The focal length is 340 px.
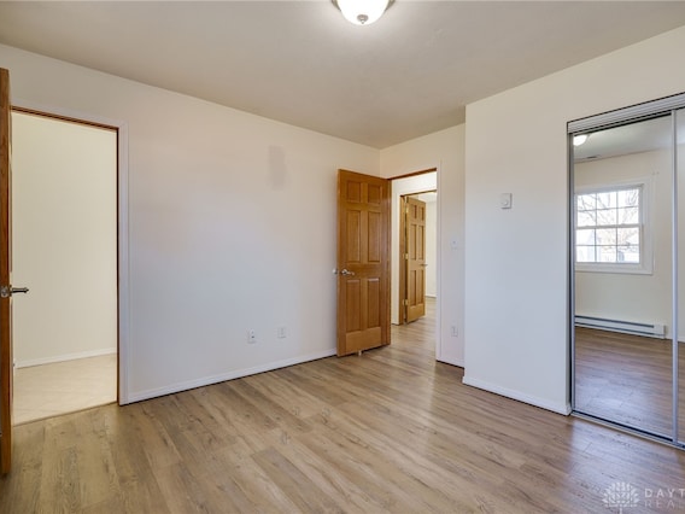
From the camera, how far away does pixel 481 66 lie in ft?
8.05

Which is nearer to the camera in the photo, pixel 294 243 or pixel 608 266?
pixel 608 266

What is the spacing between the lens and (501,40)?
7.01 feet

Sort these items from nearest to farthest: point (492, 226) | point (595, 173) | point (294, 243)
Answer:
point (595, 173), point (492, 226), point (294, 243)

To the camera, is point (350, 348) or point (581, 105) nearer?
point (581, 105)

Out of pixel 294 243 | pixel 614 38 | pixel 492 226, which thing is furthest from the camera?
pixel 294 243

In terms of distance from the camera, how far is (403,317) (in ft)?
18.7

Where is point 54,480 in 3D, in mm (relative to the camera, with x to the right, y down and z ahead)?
(-1550, 1208, 1852)

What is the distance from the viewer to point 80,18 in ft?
6.67

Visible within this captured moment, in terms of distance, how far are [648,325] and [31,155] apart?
19.0 feet

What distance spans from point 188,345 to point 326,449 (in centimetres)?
164

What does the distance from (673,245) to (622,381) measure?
1.10 meters

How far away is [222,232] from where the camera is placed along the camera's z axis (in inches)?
127

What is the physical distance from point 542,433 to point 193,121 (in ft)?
12.2

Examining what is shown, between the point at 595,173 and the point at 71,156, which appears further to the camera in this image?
the point at 71,156

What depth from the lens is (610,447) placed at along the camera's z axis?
2.07m

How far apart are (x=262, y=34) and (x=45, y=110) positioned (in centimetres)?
168

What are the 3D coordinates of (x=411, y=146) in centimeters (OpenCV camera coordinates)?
(86, -136, 412)

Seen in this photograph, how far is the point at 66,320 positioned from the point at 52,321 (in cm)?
12

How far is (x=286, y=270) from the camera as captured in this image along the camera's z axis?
3.68 metres

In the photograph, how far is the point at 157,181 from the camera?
287 cm

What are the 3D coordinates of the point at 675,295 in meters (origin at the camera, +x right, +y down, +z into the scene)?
(2.18, 0.25, 2.13)

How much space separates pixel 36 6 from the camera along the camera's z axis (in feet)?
6.37
